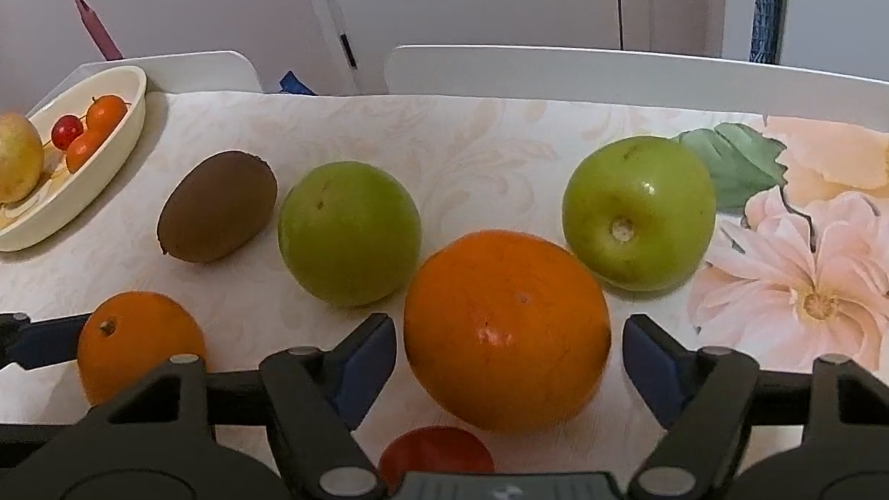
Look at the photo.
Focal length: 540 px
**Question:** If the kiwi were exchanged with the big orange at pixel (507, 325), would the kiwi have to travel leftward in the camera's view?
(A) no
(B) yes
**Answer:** A

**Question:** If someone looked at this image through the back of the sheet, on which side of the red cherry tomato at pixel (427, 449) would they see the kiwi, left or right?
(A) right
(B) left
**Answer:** A

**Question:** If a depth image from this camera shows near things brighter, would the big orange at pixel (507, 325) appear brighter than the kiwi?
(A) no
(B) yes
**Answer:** B

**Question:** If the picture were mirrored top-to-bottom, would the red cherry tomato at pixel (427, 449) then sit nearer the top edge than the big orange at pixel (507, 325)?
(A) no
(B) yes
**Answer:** B

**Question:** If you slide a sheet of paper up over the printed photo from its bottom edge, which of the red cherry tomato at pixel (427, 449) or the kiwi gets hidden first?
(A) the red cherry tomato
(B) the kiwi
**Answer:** A

